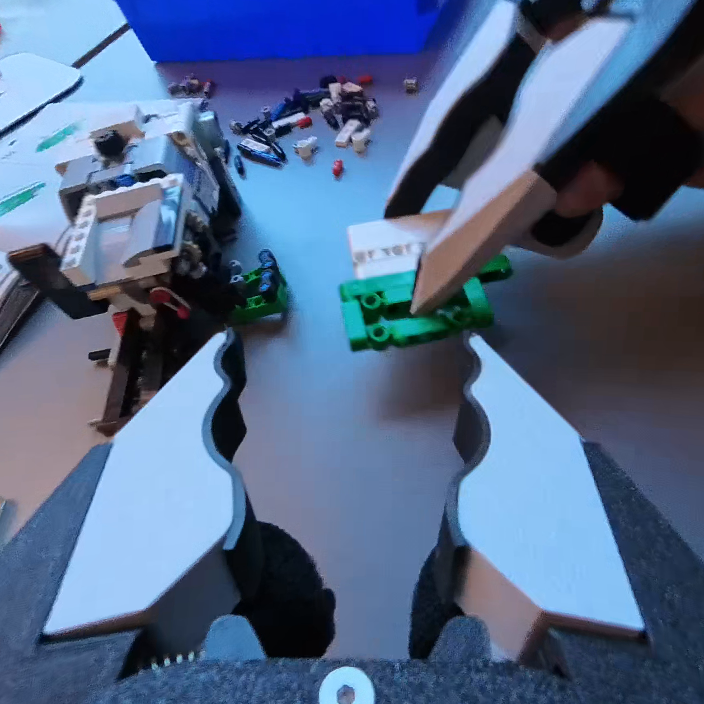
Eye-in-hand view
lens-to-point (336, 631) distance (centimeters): 14.5
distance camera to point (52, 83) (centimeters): 46.7
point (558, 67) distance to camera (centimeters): 14.2
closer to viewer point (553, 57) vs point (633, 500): point (633, 500)
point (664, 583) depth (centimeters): 6.3
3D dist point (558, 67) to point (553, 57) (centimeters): 0.6
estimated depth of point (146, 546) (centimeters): 6.8
